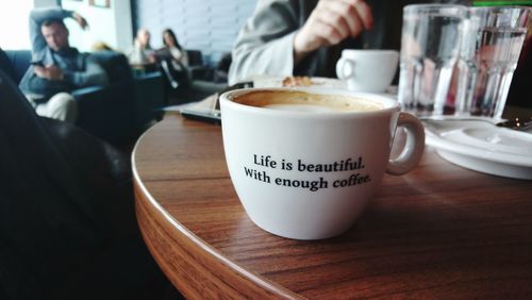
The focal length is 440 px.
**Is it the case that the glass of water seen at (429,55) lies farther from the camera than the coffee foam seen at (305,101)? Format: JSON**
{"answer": true}

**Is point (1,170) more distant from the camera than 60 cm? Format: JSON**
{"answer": false}

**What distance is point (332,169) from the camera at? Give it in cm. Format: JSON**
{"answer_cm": 19.8}

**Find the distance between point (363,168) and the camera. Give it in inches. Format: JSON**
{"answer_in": 8.0}

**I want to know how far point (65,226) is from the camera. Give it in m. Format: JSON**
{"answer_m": 0.376}

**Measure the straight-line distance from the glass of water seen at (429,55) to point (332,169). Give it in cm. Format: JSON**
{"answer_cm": 34.0}

